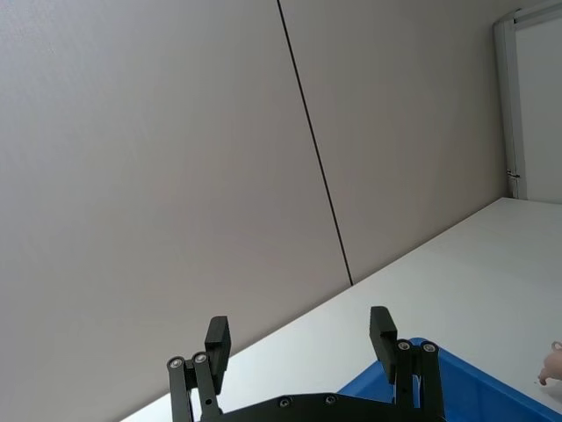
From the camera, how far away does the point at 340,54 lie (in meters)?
0.54

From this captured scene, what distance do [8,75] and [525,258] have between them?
741 millimetres

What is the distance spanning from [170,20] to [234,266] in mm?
341

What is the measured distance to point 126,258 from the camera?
0.45 meters

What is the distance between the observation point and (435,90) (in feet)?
2.10

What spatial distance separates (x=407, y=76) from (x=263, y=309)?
468 millimetres

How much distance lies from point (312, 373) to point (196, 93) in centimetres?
39.8

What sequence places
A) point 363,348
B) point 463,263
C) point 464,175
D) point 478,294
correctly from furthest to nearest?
point 464,175
point 463,263
point 478,294
point 363,348

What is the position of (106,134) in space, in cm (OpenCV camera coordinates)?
(-21.4, -8.7, 41.8)

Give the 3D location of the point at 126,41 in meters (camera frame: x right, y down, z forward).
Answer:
(-0.187, -0.197, 0.413)

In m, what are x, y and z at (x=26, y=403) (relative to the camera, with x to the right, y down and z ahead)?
(-0.313, 0.241, 0.420)

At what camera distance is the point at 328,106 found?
0.55 meters

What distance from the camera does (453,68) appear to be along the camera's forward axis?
0.65m

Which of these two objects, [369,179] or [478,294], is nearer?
[478,294]

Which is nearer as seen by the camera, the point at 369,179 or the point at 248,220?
the point at 248,220

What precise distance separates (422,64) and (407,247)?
338 mm

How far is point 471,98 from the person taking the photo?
68.3 cm

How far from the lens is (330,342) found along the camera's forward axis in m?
0.50

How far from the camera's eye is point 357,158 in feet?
1.92

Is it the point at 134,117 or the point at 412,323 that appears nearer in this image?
the point at 134,117

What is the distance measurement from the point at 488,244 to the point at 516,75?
13.07 inches

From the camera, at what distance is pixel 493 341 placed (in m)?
0.42

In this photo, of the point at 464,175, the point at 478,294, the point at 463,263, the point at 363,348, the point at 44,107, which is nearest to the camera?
the point at 44,107
